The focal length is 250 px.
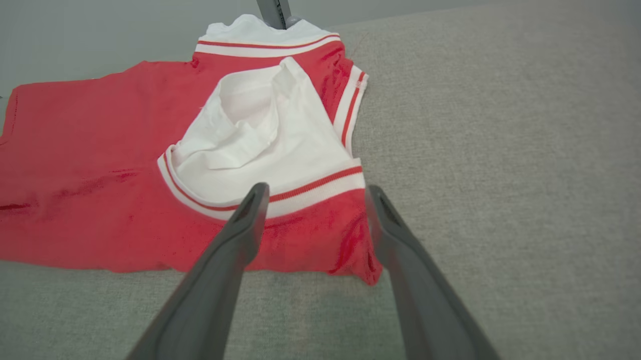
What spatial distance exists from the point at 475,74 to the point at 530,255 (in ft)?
0.472

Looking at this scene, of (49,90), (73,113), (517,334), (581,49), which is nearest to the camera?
(517,334)

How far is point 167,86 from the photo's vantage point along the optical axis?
25.8cm

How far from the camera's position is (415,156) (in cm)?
16.5

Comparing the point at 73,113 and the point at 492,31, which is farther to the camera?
the point at 73,113

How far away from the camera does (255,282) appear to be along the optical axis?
0.141 m

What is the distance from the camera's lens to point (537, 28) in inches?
8.58

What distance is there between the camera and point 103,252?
160mm

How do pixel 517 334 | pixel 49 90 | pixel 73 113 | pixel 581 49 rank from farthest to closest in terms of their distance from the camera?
1. pixel 49 90
2. pixel 73 113
3. pixel 581 49
4. pixel 517 334

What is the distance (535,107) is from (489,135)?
0.046 m

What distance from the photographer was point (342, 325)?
125 millimetres

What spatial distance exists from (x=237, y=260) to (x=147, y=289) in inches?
4.72

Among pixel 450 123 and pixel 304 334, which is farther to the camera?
pixel 450 123

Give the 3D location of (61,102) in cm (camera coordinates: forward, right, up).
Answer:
(29.3, -32.4, 9.3)

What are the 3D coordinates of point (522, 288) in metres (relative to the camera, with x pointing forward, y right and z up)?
(0.121, 0.105, -0.058)

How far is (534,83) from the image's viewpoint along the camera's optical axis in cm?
18.4

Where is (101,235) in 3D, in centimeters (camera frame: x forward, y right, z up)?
(16.6, -15.2, -4.2)

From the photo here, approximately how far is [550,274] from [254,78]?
0.740 ft

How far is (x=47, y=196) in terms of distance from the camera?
0.631ft

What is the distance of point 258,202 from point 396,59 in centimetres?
19.8

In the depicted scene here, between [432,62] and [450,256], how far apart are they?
0.544 feet

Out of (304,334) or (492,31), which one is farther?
(492,31)

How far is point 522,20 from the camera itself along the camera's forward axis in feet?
0.748
